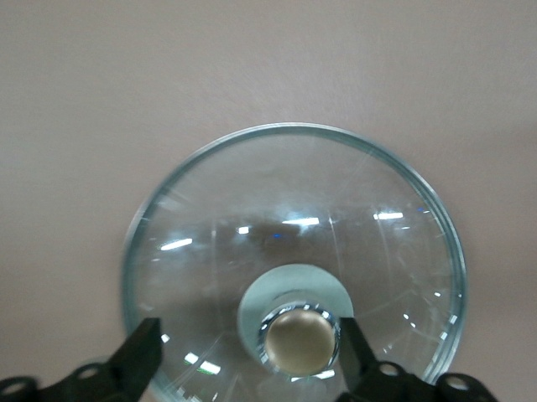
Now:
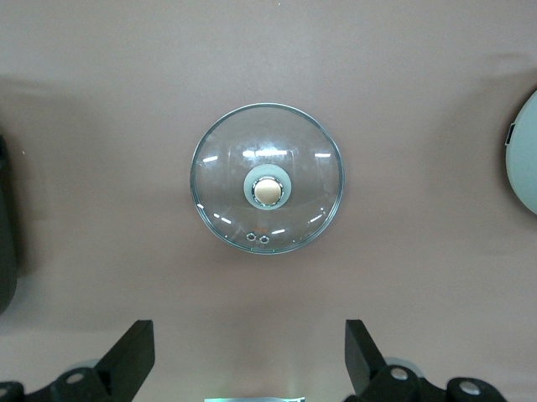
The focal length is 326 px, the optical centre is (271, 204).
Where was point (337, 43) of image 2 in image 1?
out of view
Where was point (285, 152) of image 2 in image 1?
[324, 223]
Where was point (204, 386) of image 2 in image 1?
out of view
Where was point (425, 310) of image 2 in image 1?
out of view
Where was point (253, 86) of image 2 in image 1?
[241, 92]
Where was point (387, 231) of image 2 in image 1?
out of view
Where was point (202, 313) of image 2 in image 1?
out of view
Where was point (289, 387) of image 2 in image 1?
out of view
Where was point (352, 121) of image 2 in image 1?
[465, 143]
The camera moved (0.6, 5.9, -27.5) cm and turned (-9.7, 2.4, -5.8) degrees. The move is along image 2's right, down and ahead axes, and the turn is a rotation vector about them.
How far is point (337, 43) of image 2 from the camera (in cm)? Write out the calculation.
Same point in image 1: out of view, so can't triangulate
Depth by eye ≈ 46.5 cm
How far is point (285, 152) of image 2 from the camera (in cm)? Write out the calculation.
Same point in image 1: (324, 223)
Lens distortion: small
Corrected for the turn = (324, 223) rotated by (9.7, -2.4, 5.8) degrees = (311, 172)
Parallax in x = 311 - 285 = 26 px
Pixels from centre = 311 - 271 = 40 px
Depth = (focal length · move right - pixels from centre · move ahead) / parallax = (326 · 0.6 - 40 · (-27.5)) / 26 = (195.6 - (-1100)) / 26 = 1295.6 / 26 = 49.8 cm
